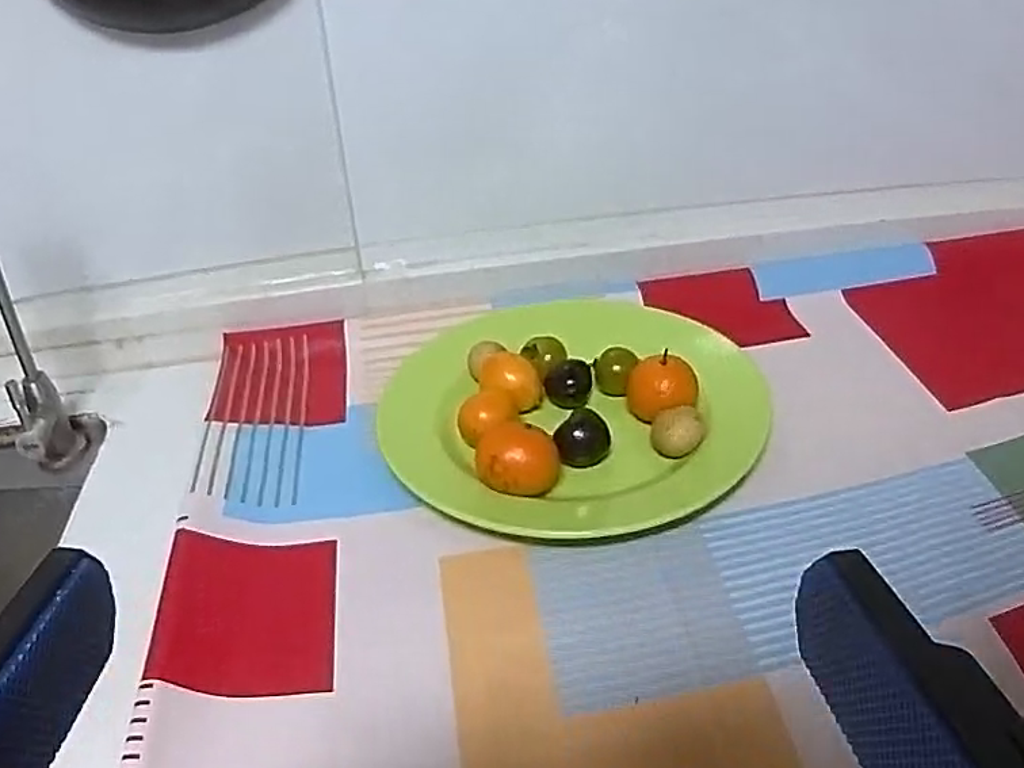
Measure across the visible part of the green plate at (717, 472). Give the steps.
True size ≈ 21.5 cm
Edge pixels: (377, 440), (771, 403)
Size in pixels = √((771 - 377)² + (440 - 403)²) = 396 px
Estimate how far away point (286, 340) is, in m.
0.553
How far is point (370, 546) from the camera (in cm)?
39.6
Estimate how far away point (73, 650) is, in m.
0.091
